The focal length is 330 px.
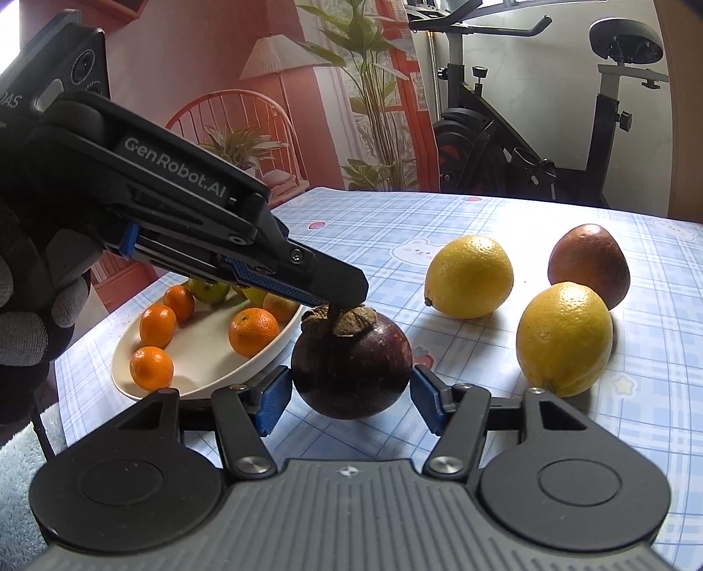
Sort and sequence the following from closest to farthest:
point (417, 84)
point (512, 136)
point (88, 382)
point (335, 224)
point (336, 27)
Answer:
point (88, 382)
point (335, 224)
point (336, 27)
point (512, 136)
point (417, 84)

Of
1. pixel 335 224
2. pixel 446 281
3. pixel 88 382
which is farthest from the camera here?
pixel 335 224

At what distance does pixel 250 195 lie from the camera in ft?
0.300

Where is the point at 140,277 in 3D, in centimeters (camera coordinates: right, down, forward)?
(-60.2, -3.4, 80.7)

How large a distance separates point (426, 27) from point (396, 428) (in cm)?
103.6

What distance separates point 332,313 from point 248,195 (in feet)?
0.183

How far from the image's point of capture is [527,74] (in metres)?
0.922

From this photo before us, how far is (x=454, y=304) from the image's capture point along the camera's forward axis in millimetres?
203

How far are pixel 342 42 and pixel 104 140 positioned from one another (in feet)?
3.390

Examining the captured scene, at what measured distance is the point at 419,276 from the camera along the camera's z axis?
283mm

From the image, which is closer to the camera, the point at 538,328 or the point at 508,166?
the point at 538,328

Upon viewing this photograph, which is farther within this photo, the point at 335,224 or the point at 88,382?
the point at 335,224

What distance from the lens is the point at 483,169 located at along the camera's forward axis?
1.043 m

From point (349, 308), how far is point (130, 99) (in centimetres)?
91.8

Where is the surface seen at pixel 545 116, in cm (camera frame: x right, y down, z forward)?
(75.1, -66.3, 96.1)

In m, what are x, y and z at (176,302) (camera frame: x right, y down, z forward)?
(-0.169, 0.013, 0.289)

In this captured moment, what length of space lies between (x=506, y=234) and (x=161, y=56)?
0.926 metres

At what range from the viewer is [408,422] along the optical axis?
16.3cm

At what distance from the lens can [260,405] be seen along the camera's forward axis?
0.091 metres

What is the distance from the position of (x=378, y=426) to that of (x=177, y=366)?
0.595 feet

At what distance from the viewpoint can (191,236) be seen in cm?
10.3

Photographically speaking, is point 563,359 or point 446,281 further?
point 446,281

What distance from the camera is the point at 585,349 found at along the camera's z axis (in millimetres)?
117
